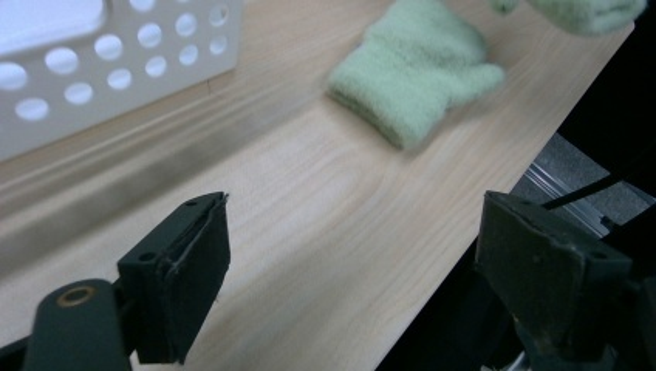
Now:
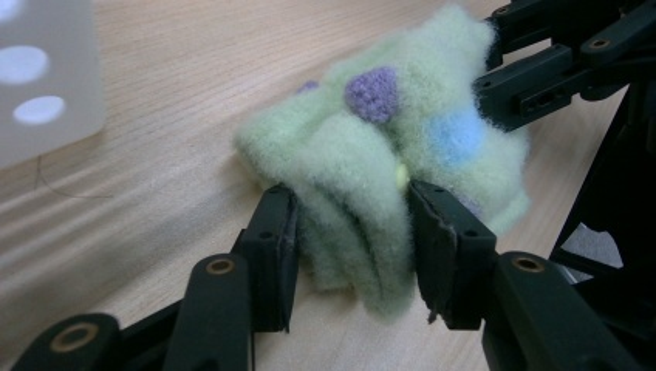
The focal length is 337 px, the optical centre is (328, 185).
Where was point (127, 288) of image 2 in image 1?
[260, 138]
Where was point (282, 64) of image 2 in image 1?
[325, 32]
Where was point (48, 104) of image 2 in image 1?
[222, 42]
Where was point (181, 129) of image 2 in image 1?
[273, 68]
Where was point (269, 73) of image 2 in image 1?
[318, 37]
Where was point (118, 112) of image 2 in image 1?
[240, 61]
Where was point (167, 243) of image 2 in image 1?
[276, 120]
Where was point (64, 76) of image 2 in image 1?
[230, 24]
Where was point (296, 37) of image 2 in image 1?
[332, 17]
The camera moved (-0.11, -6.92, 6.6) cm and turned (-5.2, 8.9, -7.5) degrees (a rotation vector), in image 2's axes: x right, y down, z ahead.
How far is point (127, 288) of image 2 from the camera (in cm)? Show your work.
In image 1: (260, 138)
Lens distortion: small
Corrected for the turn = (260, 138) rotated by (5.2, -8.9, 7.5) degrees = (211, 91)
Parallax in y = 91 − 288 = -197 px
Pixels from centre = 91 − 185 = -94 px
Depth = (focal length × move down − pixels from centre × move ahead) ÷ parallax = (337 × (-6.92) − (-94) × 6.6) ÷ (-197) = (-2332.04 − (-620.4)) ÷ (-197) = -1711.64 ÷ (-197) = 8.7 cm
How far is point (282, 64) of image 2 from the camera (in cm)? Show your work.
In image 1: (325, 32)
Lens distortion: small
Corrected for the turn = (325, 32) rotated by (5.2, -8.9, 7.5) degrees = (294, -11)
Parallax in y = -11 − 64 = -75 px
Pixels from centre = -11 − 185 = -196 px
Depth = (focal length × move down − pixels from centre × move ahead) ÷ parallax = (337 × (-6.92) − (-196) × 6.6) ÷ (-75) = (-2332.04 − (-1293.6)) ÷ (-75) = -1038.44 ÷ (-75) = 13.8 cm
